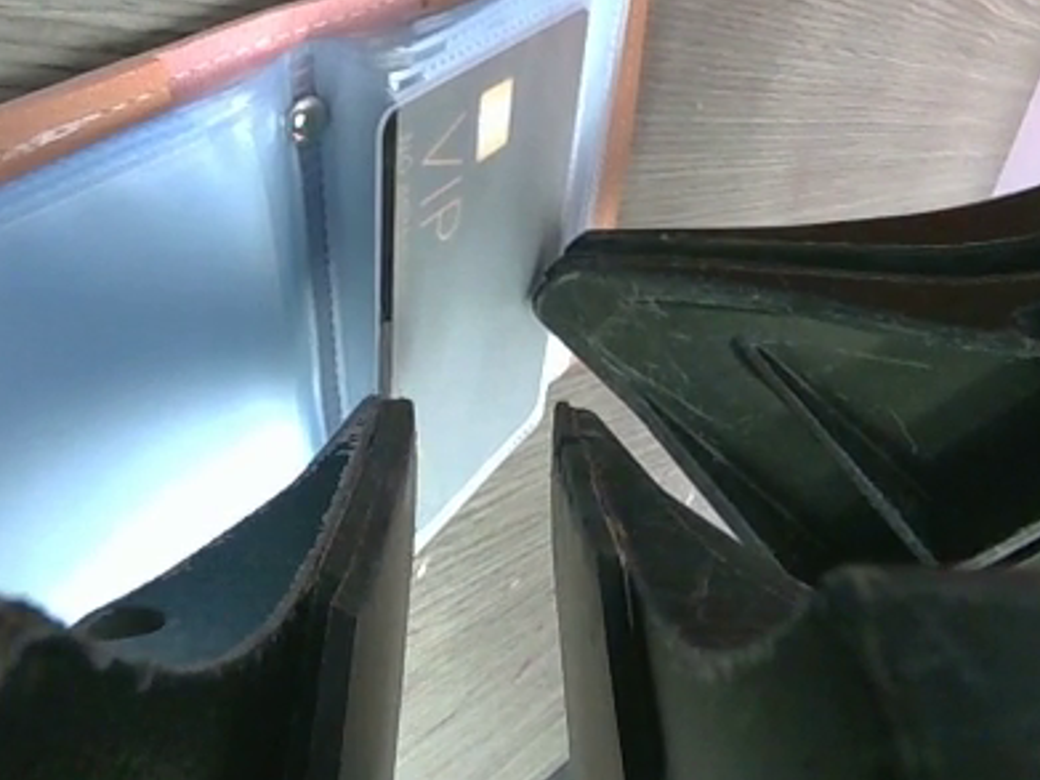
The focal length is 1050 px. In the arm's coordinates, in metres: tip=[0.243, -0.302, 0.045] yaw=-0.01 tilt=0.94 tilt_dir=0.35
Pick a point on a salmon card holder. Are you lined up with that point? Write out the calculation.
Salmon card holder: at (11, 352)
Where the gripper would land, going straight down: (397, 384)
Gap right in the picture ≈ -0.049 m
Gap up in the picture ≈ 0.031 m
Picture right, in the arm's axes = (cos(yaw), sin(yaw)) = (cos(-0.01), sin(-0.01)) = (1.000, -0.010)
Picture up, in the arm's axes = (-sin(yaw), cos(yaw)) = (0.010, 1.000)
Move = gap right × picture right + gap up × picture up = -0.049 × (1.000, -0.010) + 0.031 × (0.010, 1.000) = (-0.049, 0.031) m
New position = tip + move = (0.243, -0.302) + (-0.049, 0.031) = (0.194, -0.271) m
Length of the move = √((-0.049)² + 0.031²) = 0.058 m
Lined up (within 0.02 m)? 0.058 ≥ 0.02, so no
